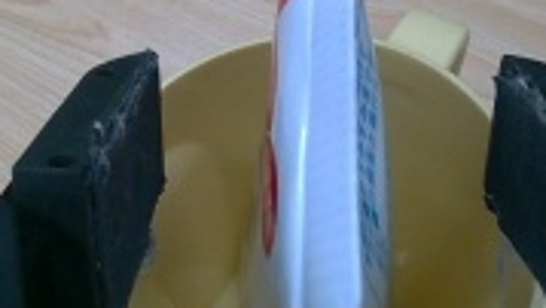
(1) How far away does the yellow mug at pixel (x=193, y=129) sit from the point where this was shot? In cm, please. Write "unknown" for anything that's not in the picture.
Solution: ~15.6cm
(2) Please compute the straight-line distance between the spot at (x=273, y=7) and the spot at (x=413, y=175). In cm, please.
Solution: ~14.6cm
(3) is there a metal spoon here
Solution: No
